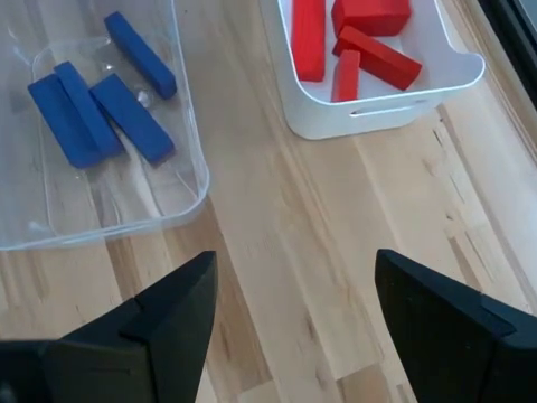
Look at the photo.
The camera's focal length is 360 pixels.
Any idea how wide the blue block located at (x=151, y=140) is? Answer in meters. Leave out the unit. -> 0.023
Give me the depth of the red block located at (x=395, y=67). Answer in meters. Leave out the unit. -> 0.310
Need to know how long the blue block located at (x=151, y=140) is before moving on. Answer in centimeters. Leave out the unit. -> 8.0
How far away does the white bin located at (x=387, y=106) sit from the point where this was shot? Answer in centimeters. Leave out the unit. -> 26.4
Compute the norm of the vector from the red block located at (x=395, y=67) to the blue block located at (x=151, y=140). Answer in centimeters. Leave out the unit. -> 21.3
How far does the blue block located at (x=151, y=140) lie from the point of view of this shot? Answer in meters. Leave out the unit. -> 0.285
